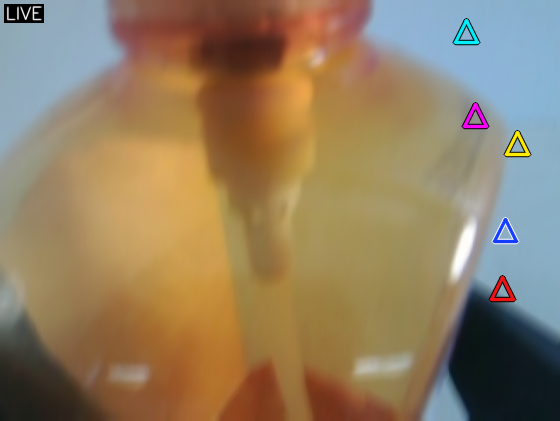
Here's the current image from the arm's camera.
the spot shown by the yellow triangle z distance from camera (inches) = 17.2
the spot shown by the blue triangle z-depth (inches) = 12.9
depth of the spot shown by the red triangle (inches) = 11.0
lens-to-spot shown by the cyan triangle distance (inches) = 16.8
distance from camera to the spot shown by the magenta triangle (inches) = 18.1
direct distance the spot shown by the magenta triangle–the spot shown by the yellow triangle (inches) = 2.0
